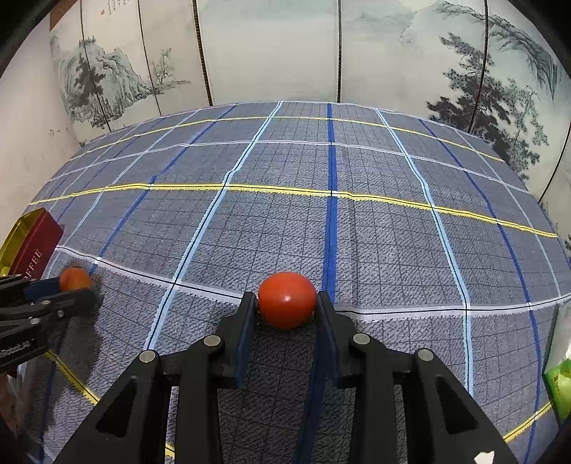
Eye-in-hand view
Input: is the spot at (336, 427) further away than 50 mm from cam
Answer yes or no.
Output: yes
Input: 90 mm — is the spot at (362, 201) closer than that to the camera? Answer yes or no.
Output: no
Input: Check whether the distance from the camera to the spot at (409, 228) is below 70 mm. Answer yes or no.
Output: no
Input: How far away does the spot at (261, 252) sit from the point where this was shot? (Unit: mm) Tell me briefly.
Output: Somewhere near 153 mm.
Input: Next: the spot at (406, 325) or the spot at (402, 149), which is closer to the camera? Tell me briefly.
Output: The spot at (406, 325) is nearer the lens.
